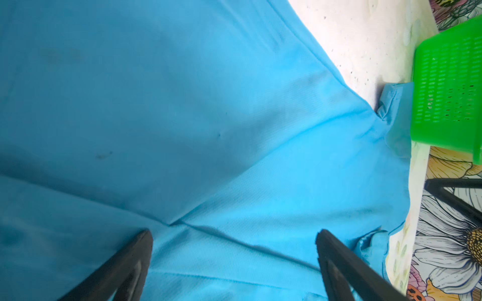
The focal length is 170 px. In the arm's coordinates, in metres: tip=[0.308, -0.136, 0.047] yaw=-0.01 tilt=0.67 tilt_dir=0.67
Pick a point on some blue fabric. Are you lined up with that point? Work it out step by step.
Blue fabric: pixel (184, 121)
Going straight down, the gripper lands at: (209, 217)
Gap right in the image ≈ -0.017 m
Gap up in the image ≈ 0.064 m
Image right, in the arm's axes = (cos(yaw), sin(yaw)) = (cos(-0.01), sin(-0.01)) = (1.000, -0.010)
Image up, in the arm's axes = (-sin(yaw), cos(yaw)) = (0.010, 1.000)
Move = gap right × image right + gap up × image up = -0.017 × (1.000, -0.010) + 0.064 × (0.010, 1.000) = (-0.016, 0.064) m
New position = tip + move = (0.308, -0.136) + (-0.016, 0.064) = (0.292, -0.072) m
Distance to move = √((-0.016)² + 0.064²) = 0.066 m
Lined up (within 0.02 m)? 0.066 ≥ 0.02, so no
